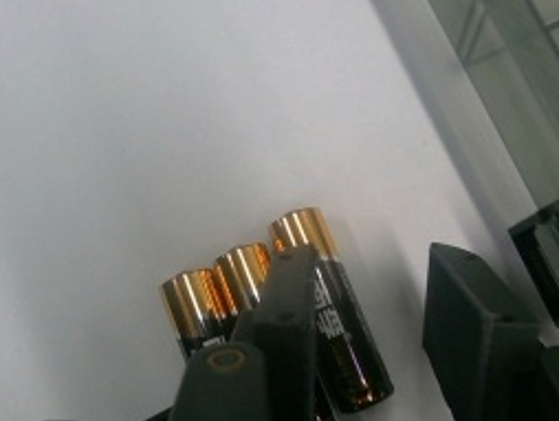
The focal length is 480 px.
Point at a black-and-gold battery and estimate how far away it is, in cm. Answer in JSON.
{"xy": [353, 369], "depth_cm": 10.9}
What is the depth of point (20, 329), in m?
0.130
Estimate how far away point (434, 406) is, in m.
0.120
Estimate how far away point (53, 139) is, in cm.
13.5
